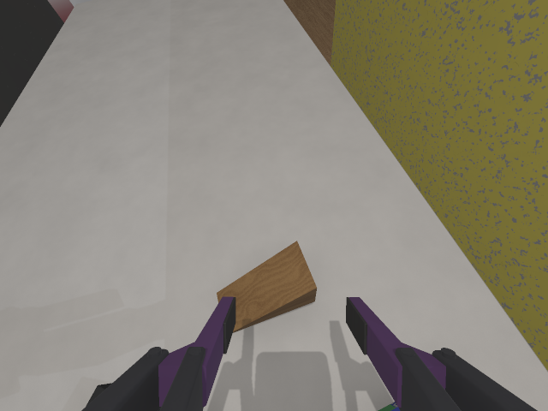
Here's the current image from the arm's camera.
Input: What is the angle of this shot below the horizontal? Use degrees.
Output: 58°
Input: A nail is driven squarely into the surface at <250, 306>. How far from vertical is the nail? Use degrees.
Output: 32°
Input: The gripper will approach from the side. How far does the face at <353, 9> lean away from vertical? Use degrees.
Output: 0°
